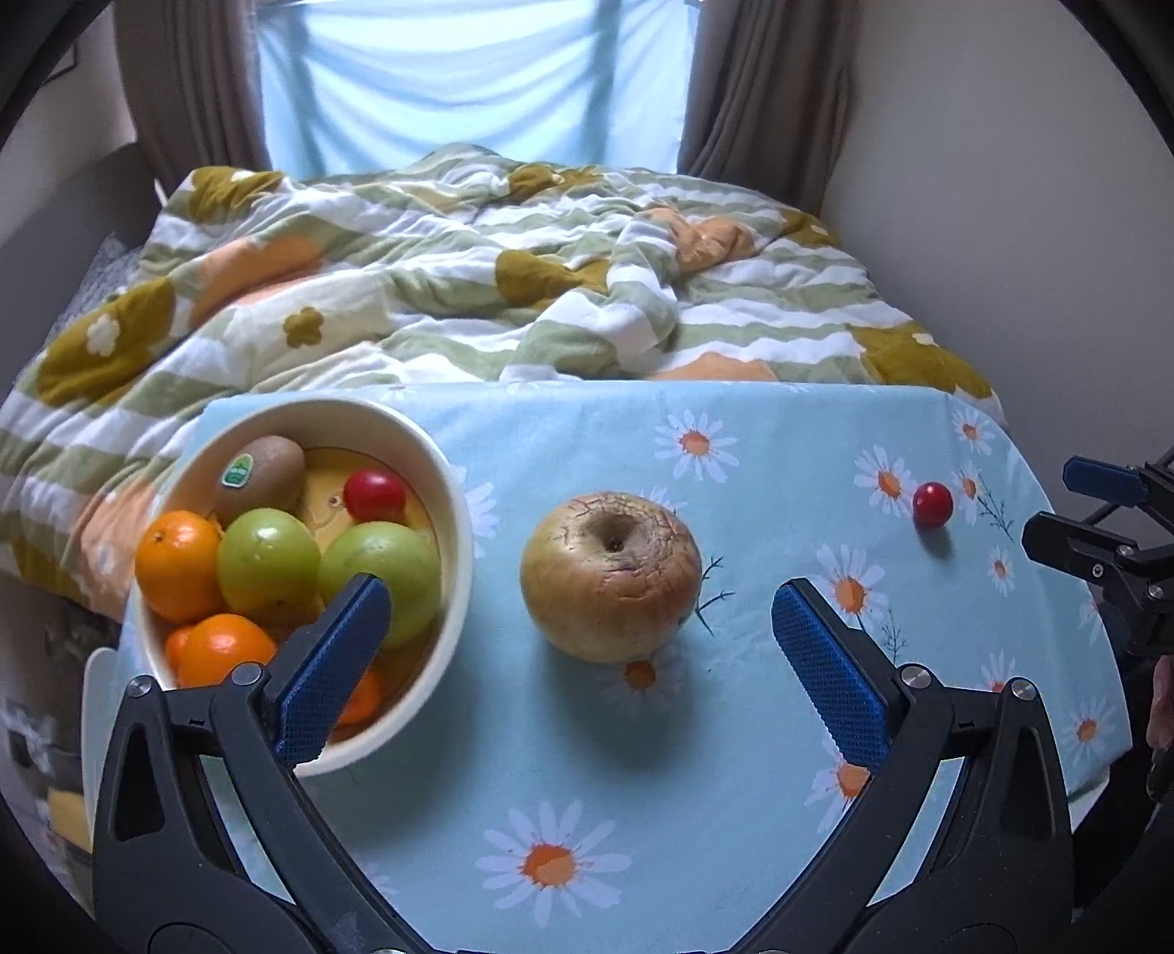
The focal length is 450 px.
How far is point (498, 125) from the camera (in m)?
1.085
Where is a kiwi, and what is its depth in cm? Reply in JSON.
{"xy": [261, 470], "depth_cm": 18.7}
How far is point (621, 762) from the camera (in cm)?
16.2
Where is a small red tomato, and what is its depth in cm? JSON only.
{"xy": [375, 496], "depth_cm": 19.9}
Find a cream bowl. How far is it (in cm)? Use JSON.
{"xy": [456, 514], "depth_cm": 19.1}
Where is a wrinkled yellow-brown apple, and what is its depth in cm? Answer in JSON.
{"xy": [611, 577], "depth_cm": 15.2}
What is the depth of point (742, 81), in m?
0.866
